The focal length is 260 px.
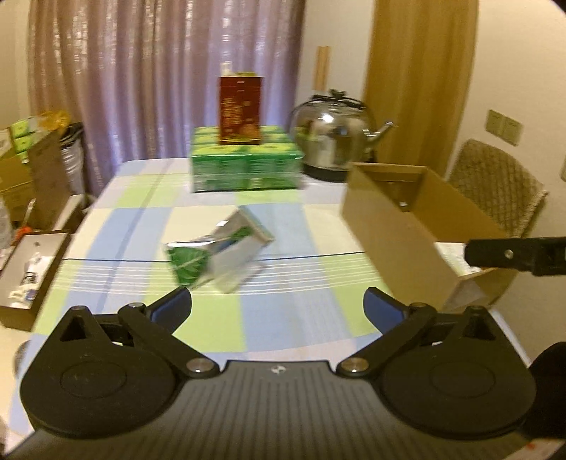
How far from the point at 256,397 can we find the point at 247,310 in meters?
0.321

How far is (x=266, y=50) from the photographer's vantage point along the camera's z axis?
4.177 ft

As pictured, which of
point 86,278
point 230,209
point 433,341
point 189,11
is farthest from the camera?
point 189,11

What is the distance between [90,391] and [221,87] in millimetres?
598

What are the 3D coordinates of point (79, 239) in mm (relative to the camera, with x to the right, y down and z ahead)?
(-404, 27, 425)

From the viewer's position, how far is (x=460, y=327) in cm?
6.8

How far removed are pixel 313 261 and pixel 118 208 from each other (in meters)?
0.439

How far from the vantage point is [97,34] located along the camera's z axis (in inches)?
36.95

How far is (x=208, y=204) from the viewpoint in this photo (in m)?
0.569

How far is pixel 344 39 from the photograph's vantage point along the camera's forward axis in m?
0.794

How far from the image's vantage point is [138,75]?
3.757 feet

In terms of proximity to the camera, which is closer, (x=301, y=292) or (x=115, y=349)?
(x=115, y=349)

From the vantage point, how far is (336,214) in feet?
1.911

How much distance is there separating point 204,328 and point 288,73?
1.476 metres

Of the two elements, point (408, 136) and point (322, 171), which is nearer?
point (322, 171)

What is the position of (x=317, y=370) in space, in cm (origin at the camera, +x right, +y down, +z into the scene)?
(1.0, 3.6, 5.9)

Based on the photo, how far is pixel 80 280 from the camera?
350mm

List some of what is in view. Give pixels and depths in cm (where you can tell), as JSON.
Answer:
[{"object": "green wrapped multipack", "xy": [246, 165], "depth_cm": 58.8}, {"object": "steel kettle", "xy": [334, 136], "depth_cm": 67.0}, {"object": "open cardboard box", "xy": [421, 230]}, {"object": "red carton", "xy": [241, 110], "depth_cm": 56.3}, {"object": "quilted chair", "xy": [495, 191], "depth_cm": 68.3}]
